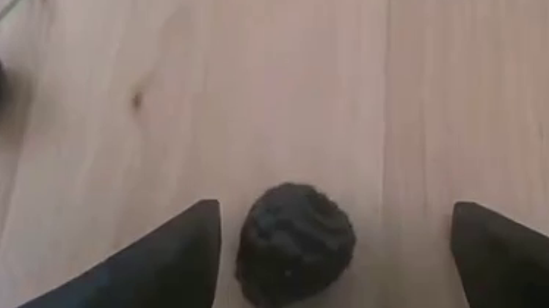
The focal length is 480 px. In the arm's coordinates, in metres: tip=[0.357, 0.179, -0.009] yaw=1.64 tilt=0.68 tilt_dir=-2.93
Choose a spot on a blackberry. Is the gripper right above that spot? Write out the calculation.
Blackberry: pixel (294, 244)
Spot straight below the gripper: (344, 229)
Error right in the picture ≈ -0.010 m
Error up in the picture ≈ -0.005 m
Picture right, in the arm's axes = (cos(yaw), sin(yaw)) = (cos(1.64), sin(1.64)) = (-0.069, 0.998)
Picture up, in the arm's axes = (-sin(yaw), cos(yaw)) = (-0.998, -0.069)
Move = error right × picture right + error up × picture up = -0.010 × (-0.069, 0.998) + (-0.005) × (-0.998, -0.069) = (0.006, -0.010) m
Goal = tip + move = (0.357, 0.179) + (0.006, -0.010) = (0.363, 0.169) m
Length of the move = √(0.006² + (-0.010)²) = 0.012 m
Lined up (within 0.02 m)? 0.012 < 0.02, so yes
